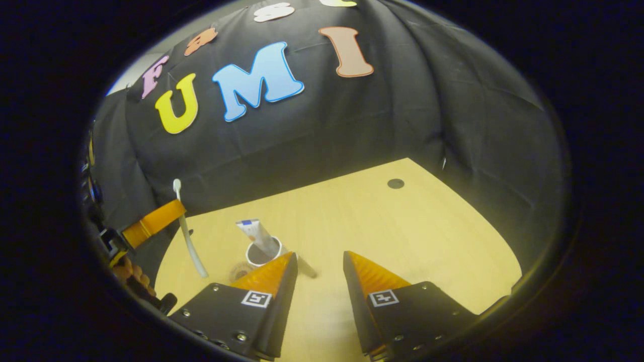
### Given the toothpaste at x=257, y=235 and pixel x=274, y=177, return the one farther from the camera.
pixel x=274, y=177

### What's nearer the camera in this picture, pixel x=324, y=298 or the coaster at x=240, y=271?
pixel x=324, y=298

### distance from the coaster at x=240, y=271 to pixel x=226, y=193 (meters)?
0.498 meters

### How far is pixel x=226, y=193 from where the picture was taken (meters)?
0.691 meters

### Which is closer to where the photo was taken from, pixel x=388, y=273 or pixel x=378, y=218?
pixel x=388, y=273

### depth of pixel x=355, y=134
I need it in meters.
0.593 meters

